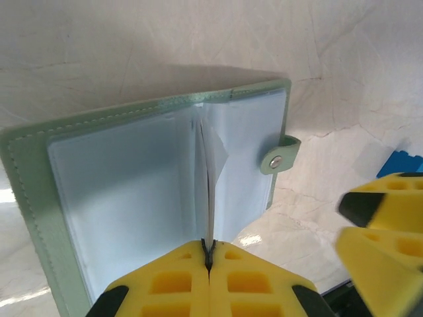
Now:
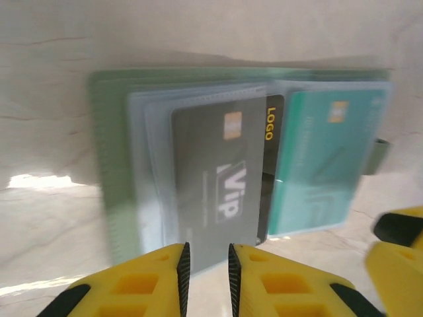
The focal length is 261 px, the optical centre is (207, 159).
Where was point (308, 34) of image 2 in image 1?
[254, 53]
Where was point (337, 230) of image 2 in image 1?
[291, 213]
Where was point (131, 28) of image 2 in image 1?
[114, 52]
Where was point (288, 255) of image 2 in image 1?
[252, 237]
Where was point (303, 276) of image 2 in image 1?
on the gripper
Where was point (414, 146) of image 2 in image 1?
[346, 139]
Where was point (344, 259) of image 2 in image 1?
[299, 239]
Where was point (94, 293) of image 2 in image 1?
on the gripper
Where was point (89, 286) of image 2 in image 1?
on the gripper
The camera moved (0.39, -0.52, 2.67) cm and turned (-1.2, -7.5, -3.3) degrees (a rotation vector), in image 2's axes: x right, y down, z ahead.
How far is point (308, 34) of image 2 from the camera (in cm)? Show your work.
Same point in image 1: (254, 53)
Lens distortion: small
Without the rotation = (254, 53) rotated by (1.2, 7.5, 3.3) degrees = (297, 47)
Parallax in y = 47 − 34 = 13 px
Pixels from centre = 47 − 159 = -112 px
Depth = (focal length × move down − pixels from centre × move ahead) ÷ parallax = (261 × (-0.52) − (-112) × 2.67) ÷ 13 = (-135.72 − (-299.04)) ÷ 13 = 163.32 ÷ 13 = 12.6 cm
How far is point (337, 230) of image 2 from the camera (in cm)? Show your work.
Same point in image 1: (291, 213)
Lens distortion: small
Without the rotation = (291, 213) rotated by (1.2, 7.5, 3.3) degrees = (327, 216)
Parallax in y = 216 − 230 = -14 px
Pixels from centre = 216 − 159 = 57 px
Depth = (focal length × move down − pixels from centre × move ahead) ÷ parallax = (261 × (-0.52) − 57 × 2.67) ÷ (-14) = (-135.72 − 152.19) ÷ (-14) = -287.91 ÷ (-14) = 20.6 cm
